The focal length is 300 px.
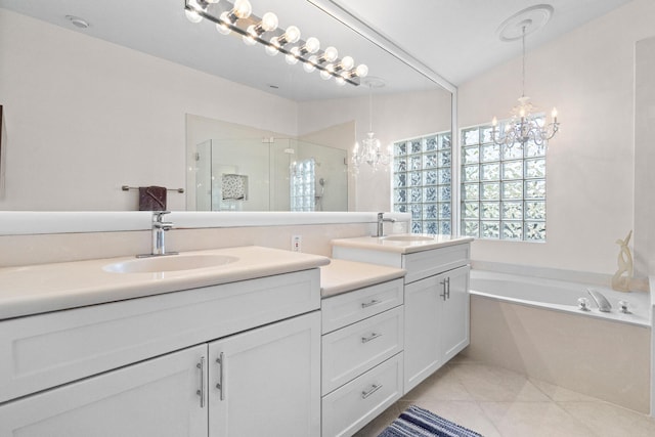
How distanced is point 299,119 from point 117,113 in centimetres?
93

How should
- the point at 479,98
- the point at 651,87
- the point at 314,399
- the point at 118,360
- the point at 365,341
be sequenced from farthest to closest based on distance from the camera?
the point at 479,98 → the point at 651,87 → the point at 365,341 → the point at 314,399 → the point at 118,360

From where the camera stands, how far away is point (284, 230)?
1.75 meters

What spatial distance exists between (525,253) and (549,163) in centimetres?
84

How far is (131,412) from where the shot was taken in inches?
29.5

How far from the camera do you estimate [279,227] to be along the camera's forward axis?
1731mm

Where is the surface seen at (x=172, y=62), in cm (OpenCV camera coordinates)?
(-66, -67, 131)

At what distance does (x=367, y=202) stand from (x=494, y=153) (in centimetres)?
164

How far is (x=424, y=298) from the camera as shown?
1.72 metres

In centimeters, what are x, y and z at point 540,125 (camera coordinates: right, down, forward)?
(195, -85, 279)

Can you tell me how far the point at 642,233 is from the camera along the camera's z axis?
2.28 m

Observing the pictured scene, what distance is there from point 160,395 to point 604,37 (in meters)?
3.65

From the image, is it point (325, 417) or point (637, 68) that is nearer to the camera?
point (325, 417)

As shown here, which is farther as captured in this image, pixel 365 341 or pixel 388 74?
pixel 388 74

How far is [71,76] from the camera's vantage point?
1.06 meters

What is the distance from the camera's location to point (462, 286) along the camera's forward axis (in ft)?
6.98

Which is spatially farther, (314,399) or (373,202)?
(373,202)

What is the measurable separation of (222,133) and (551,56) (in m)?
2.94

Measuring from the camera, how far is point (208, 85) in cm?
142

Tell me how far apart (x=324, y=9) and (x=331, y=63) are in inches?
12.2

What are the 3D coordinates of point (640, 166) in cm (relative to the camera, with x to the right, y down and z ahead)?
(233, -39, 227)

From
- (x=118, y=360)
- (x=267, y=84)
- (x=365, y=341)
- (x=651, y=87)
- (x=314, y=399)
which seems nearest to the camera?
(x=118, y=360)

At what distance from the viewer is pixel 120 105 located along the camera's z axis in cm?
116
